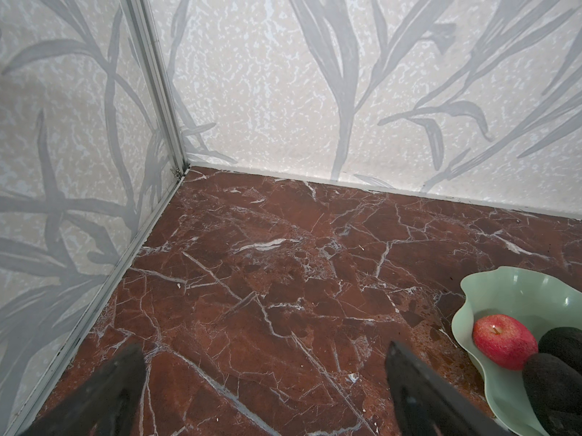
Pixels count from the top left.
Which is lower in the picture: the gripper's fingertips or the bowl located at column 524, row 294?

The gripper's fingertips.

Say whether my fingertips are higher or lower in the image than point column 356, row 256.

Lower.

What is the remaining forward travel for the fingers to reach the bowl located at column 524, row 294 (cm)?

19.7 centimetres.

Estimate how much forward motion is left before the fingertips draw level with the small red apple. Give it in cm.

13.7 centimetres.

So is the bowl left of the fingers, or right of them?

Right.

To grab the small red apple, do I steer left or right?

Right.

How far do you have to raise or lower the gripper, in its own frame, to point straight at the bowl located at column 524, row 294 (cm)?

Down 15.9 centimetres.

